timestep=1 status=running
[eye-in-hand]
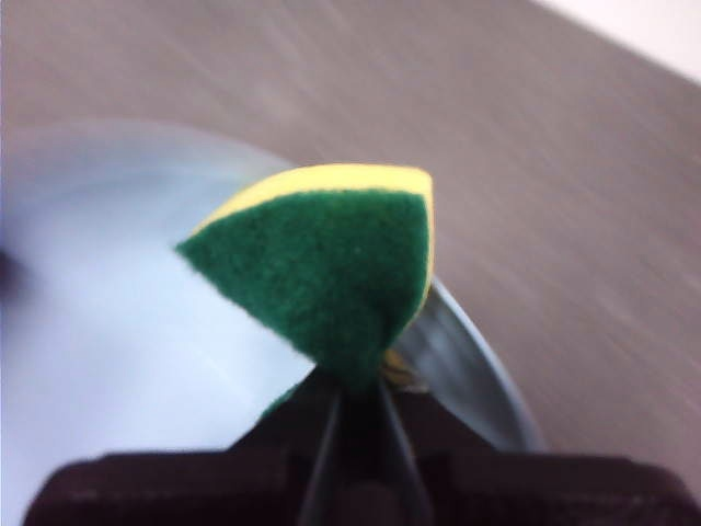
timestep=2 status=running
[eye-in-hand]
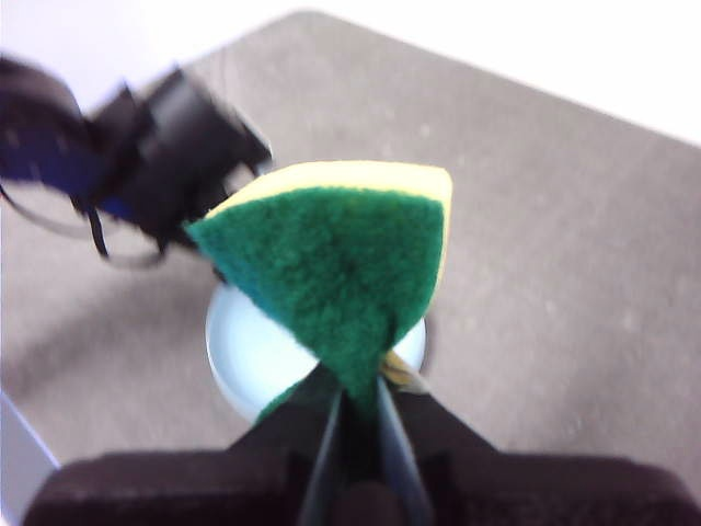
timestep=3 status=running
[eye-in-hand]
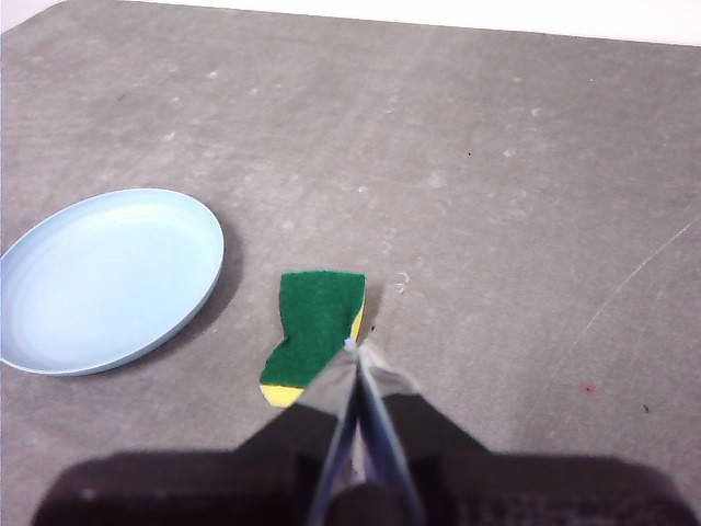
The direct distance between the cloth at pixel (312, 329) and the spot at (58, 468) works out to 0.20 m.
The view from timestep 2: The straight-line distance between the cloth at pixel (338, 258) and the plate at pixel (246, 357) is 0.40 m.
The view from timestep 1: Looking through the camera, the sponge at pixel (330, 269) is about 0.10 m away.
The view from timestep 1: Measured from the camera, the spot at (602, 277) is 0.40 m away.
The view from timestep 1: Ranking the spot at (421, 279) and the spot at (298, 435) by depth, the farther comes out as the spot at (421, 279).
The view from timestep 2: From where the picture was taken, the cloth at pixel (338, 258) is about 0.10 m away.
